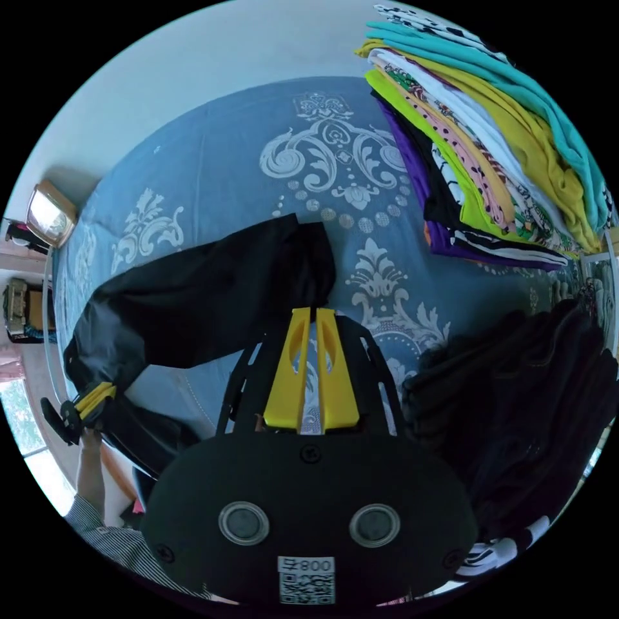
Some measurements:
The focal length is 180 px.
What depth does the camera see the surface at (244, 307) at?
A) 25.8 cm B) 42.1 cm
A

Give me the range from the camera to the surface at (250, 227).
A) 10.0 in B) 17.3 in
A

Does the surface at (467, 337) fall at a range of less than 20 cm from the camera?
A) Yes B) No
B

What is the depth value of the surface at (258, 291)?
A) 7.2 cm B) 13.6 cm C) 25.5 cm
C

